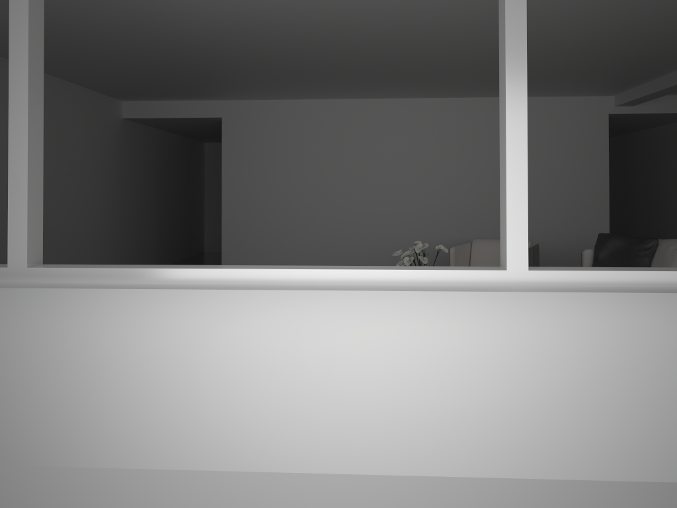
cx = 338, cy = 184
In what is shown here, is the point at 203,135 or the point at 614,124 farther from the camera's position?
the point at 203,135

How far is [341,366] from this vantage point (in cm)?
254

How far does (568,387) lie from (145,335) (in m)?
1.85

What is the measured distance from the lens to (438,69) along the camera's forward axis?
6.06 meters

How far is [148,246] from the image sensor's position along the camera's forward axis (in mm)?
9036

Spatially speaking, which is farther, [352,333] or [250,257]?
[250,257]

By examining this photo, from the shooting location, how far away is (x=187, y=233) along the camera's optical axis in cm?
1096

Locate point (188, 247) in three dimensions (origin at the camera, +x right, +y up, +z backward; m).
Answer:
(-2.84, -1.19, -11.03)

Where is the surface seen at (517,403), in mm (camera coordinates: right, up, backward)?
(766, -938, -2494)

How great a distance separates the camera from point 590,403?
248 cm

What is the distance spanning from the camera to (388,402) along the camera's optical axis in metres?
2.53

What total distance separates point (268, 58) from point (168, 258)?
18.1ft

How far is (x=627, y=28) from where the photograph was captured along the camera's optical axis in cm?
453

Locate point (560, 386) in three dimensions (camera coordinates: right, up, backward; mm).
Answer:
(950, -865, -2487)

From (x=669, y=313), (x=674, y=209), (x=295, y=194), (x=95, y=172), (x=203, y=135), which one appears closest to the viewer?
(x=669, y=313)

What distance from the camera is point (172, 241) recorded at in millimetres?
10152

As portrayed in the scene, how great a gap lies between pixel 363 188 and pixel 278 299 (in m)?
5.40

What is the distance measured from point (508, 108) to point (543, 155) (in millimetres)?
5960

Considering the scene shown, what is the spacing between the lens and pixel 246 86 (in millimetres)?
6984

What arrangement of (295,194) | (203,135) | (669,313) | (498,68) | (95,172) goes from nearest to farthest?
(669,313), (498,68), (95,172), (295,194), (203,135)

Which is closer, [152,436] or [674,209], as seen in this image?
[152,436]

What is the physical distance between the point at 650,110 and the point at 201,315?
716 cm

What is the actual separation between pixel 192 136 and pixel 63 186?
432cm
